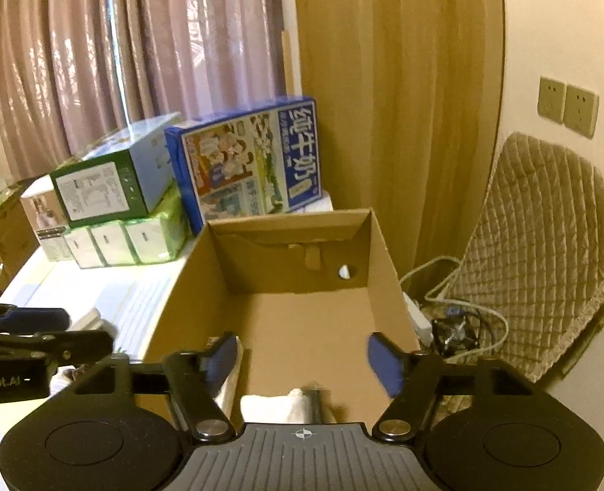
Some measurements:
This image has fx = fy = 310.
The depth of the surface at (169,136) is 47.5cm.
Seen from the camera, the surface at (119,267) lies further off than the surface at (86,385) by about 47.9cm.
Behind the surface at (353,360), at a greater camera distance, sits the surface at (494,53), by 18.9cm.
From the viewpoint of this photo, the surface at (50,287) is 50.2cm away.
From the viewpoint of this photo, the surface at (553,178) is 44.2cm away.
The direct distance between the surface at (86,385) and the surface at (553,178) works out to 68.1cm.
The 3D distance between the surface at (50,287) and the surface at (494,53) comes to 114.8cm.
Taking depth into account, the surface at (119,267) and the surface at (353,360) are 47.5cm apart.
